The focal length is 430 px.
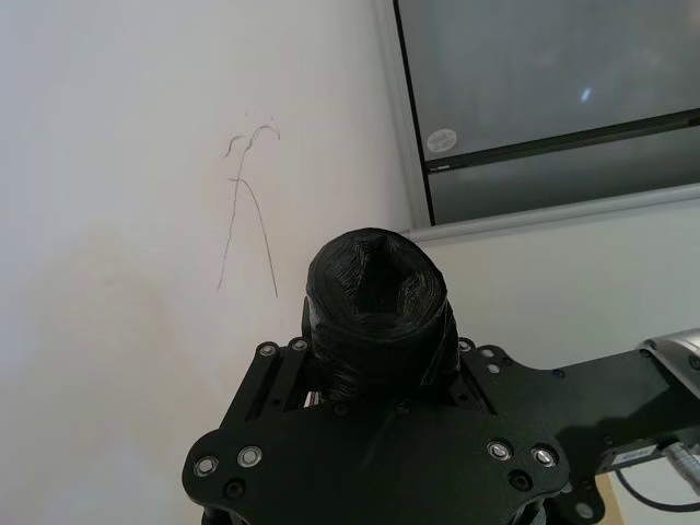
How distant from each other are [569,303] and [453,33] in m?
0.672

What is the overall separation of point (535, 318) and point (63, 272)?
81.7 centimetres

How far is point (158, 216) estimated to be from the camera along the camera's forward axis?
273mm

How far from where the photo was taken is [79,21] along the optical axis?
0.226 meters

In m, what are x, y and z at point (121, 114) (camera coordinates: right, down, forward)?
(-0.133, -0.087, 0.249)

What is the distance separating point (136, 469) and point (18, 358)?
0.092 m

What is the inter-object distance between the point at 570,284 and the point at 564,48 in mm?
567

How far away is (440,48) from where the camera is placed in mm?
1029

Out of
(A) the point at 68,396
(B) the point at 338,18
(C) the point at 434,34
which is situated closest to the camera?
(A) the point at 68,396

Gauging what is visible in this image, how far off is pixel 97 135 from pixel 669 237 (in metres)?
0.937

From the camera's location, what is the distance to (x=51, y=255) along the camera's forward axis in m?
0.203

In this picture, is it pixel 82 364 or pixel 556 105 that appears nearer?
pixel 82 364

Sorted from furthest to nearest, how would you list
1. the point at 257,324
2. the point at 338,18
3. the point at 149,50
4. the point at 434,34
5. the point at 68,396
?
the point at 434,34
the point at 338,18
the point at 257,324
the point at 149,50
the point at 68,396

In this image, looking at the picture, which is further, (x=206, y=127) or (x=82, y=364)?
(x=206, y=127)

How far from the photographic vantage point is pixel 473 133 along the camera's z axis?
1.104 metres

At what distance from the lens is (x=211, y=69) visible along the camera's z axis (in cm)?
33.9

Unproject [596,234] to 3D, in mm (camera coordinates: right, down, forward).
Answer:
(482, -57, 833)

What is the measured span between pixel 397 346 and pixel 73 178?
0.636 ft

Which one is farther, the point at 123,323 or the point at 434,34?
the point at 434,34

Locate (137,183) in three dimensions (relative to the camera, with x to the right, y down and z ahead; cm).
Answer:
(-12.8, -4.9, 25.8)

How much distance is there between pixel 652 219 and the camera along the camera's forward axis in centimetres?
81.4

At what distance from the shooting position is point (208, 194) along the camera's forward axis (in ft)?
1.063

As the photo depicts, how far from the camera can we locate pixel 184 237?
0.968 feet
